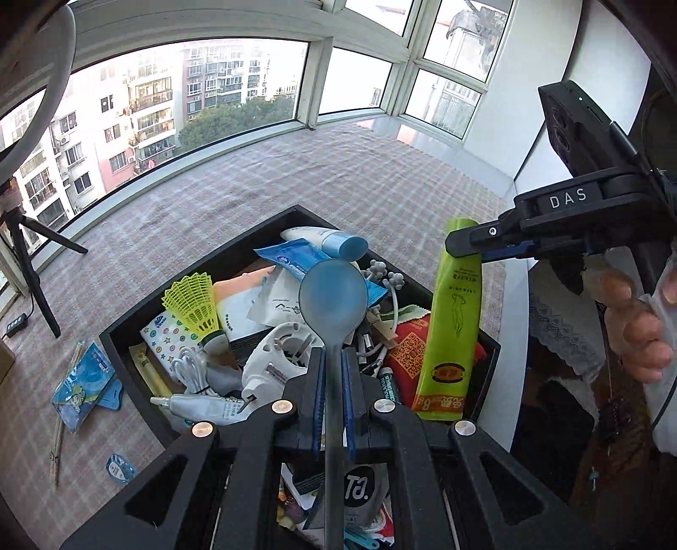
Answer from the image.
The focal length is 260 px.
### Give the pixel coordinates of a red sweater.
Not found.

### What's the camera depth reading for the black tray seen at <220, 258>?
29.2 centimeters.

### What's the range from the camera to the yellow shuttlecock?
24.0 centimeters.

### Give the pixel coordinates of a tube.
<450, 334>

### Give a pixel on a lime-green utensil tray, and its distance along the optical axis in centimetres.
Not visible.

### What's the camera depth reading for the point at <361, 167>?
60.7 centimeters.

